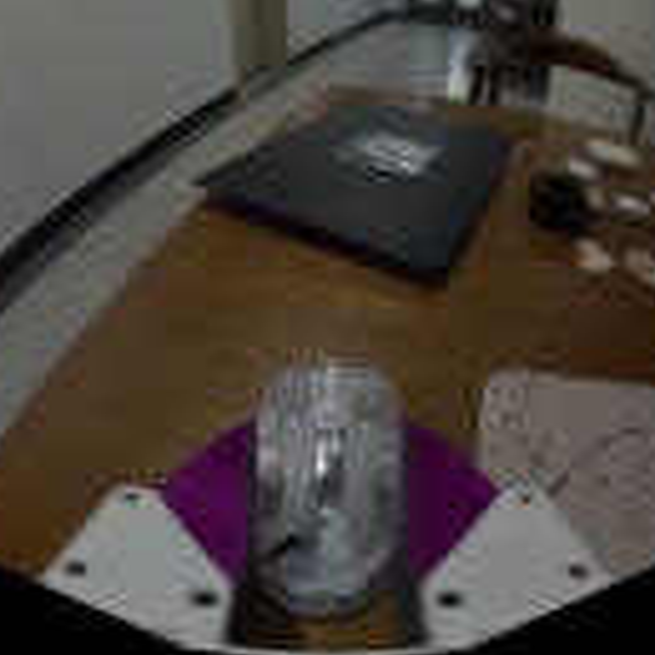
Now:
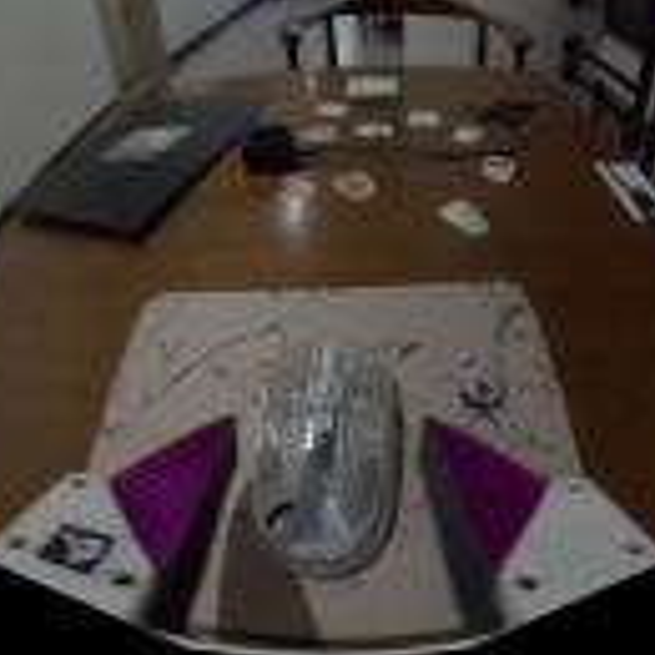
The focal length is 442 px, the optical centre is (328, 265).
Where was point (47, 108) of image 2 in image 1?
[165, 82]
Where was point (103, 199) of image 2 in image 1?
[367, 214]
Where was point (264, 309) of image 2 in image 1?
[622, 405]
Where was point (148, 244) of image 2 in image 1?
[451, 292]
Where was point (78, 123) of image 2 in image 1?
[192, 104]
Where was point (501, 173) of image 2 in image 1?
out of view
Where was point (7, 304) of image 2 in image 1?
[231, 334]
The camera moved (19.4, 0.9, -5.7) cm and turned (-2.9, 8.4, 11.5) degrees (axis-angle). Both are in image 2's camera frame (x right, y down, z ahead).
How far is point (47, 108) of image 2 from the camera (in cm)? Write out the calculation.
Match in image 1: (165, 82)
Lens distortion: too large to triangulate
Depth by eye ≈ 200.9 cm
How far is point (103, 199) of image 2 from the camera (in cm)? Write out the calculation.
Match in image 1: (367, 214)
Lens distortion: too large to triangulate
Depth by eye ≈ 39.5 cm
